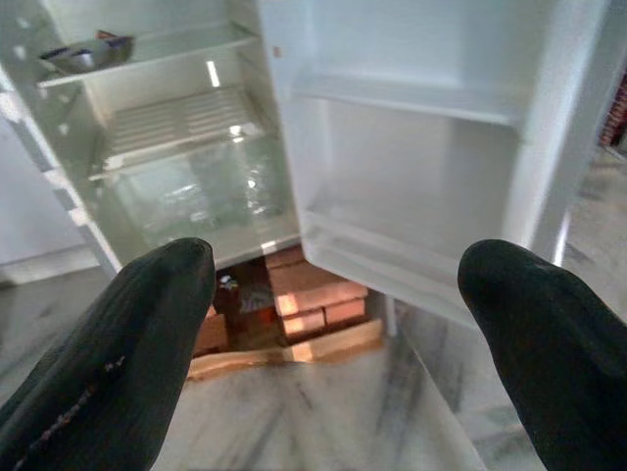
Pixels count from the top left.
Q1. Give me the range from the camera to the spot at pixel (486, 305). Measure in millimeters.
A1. Approx. 91 mm

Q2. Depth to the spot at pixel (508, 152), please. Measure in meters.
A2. Approx. 0.427 m

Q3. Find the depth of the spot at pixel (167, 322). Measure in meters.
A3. Approx. 0.074 m

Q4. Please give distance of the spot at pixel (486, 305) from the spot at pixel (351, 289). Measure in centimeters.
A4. Approx. 78.5 cm

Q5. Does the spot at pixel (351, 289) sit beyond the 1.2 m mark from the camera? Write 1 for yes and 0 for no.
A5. 0

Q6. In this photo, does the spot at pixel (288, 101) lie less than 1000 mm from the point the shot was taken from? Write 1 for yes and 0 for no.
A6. 1

